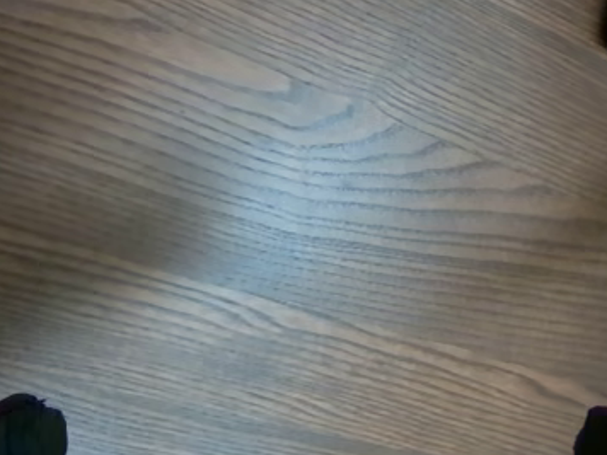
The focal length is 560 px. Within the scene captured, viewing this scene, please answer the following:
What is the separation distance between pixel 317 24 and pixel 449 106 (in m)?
0.093

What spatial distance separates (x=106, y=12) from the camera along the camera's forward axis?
281mm

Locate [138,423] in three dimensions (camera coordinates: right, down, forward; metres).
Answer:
(-0.091, 0.109, 0.308)

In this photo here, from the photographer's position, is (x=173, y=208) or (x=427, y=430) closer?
(x=173, y=208)

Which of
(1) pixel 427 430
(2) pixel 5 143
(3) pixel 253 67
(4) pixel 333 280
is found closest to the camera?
(2) pixel 5 143

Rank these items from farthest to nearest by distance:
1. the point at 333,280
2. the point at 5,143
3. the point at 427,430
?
the point at 427,430
the point at 333,280
the point at 5,143

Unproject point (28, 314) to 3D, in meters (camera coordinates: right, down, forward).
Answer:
(-0.142, 0.045, 0.287)

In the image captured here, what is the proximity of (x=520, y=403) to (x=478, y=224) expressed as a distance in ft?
0.427

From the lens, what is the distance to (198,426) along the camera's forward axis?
1.039 feet

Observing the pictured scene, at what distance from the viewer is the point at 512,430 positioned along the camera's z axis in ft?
1.227

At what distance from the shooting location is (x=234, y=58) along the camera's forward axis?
29.9cm

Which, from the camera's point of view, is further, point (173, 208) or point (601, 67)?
point (601, 67)

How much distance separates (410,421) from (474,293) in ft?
0.302

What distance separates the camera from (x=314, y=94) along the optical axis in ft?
1.025

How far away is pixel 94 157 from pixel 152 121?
0.035 meters

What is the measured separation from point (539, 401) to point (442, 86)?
0.738 ft

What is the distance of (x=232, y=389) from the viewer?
1.048 feet

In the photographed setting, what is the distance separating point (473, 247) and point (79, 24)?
258 mm

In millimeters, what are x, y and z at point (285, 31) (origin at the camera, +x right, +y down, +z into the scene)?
(-10, -107, 305)

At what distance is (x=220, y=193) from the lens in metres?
0.305

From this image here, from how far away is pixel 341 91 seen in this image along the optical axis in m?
0.316

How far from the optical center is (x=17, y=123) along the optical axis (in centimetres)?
27.6

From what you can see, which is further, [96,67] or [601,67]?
[601,67]
